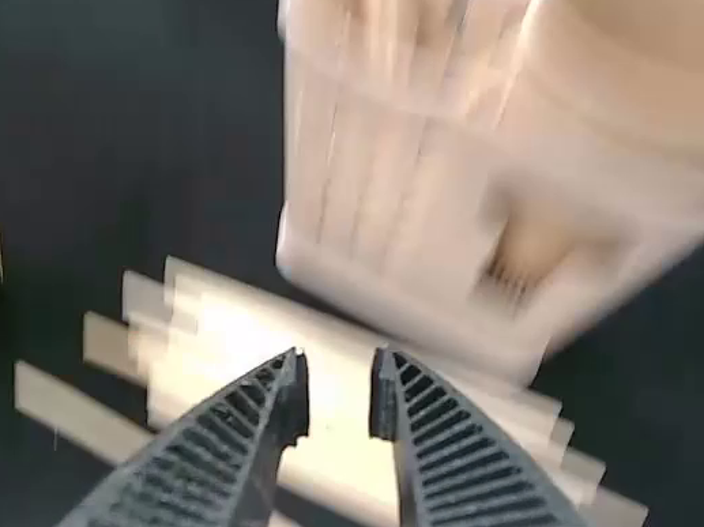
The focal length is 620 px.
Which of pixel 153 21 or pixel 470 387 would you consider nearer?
pixel 470 387

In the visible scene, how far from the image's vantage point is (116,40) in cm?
33.0

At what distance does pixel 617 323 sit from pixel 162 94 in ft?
0.832

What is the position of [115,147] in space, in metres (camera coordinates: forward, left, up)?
(0.304, 0.116, 0.057)

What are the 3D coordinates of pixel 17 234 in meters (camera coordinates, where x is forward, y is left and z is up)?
(0.280, 0.151, 0.013)

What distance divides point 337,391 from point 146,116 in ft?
0.553

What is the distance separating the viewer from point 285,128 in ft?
1.045

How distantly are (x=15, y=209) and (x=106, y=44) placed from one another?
4.10 inches

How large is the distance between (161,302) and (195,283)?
1.7cm

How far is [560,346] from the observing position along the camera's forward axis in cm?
29.0

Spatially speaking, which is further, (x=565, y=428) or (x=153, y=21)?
(x=153, y=21)

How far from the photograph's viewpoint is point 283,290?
285 millimetres

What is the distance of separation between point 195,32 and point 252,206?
0.113m

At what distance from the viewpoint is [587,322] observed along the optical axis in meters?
0.297

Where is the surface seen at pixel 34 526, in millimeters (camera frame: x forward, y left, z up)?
(237, 121, -100)

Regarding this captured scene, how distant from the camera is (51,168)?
0.295m

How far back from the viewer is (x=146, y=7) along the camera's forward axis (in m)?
0.342

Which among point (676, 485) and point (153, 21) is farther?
point (153, 21)

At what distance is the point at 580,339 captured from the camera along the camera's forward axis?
29.3 cm

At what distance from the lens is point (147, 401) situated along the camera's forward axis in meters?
0.260

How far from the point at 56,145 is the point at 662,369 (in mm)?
308
